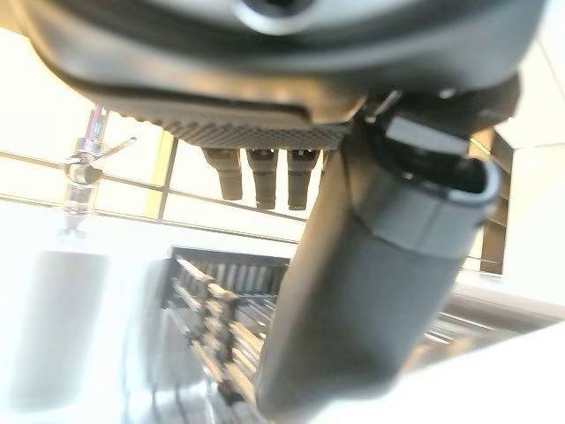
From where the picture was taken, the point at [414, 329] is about 0.064 m away.
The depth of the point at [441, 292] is 0.062 m.
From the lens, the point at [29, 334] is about 0.308 m away.
